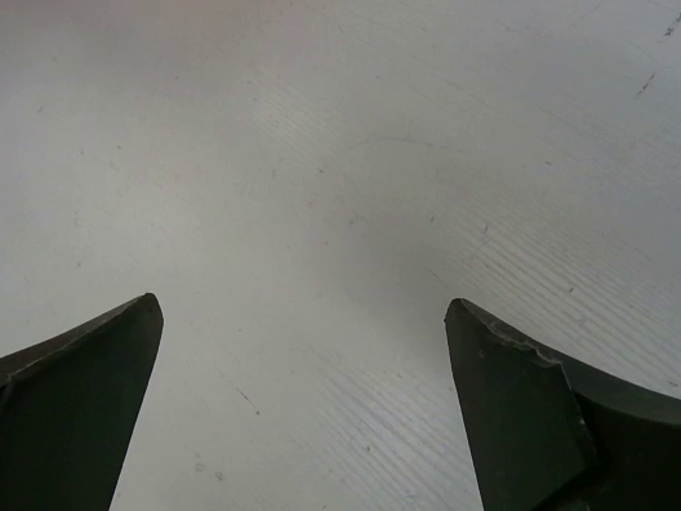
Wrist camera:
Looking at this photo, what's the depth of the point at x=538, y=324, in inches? approx. 10.5 inches
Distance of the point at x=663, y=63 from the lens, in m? approx. 0.265 meters
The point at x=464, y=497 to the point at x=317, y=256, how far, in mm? approx. 157 millimeters
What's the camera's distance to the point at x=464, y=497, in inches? approx. 10.5 inches
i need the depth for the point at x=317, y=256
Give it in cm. approx. 31.4 centimeters
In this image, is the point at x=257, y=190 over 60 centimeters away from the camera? nope
